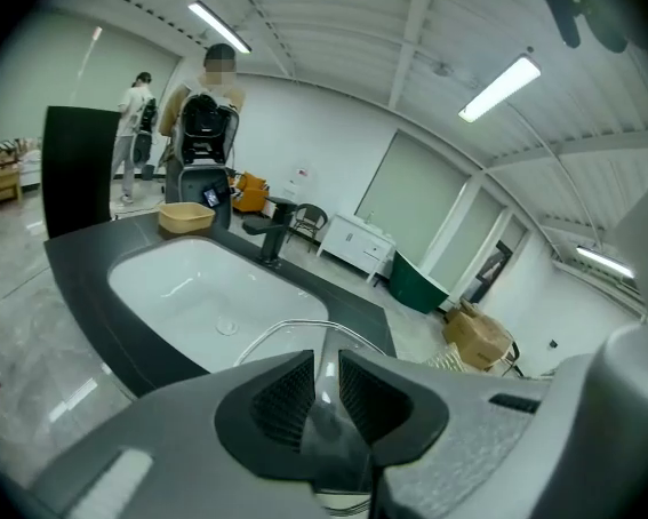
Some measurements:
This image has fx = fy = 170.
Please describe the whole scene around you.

I'm facing a dark countertop with a white rectangular basin, a black faucet and a tan container on it. Two people wearing gear on their backs stand beyond it, in a large white room with a shiny floor and bright strip lights. Farther back are an orange chair, a white cabinet, a dark green tub and some cardboard boxes.

The point at (380, 310) is how far from the point at pixel (328, 343)? Use a full sentence.

The 3D distance between the point at pixel (328, 343) and the point at (380, 310) comes to 0.28 meters.

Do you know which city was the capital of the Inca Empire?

Cusco, in what is now Peru, was the capital of the Inca Empire.

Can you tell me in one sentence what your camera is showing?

My gripper is in front of a white sink set in a dark countertop, with two people standing farther back in a bright white room.

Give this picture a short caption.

Gripper facing a white sink

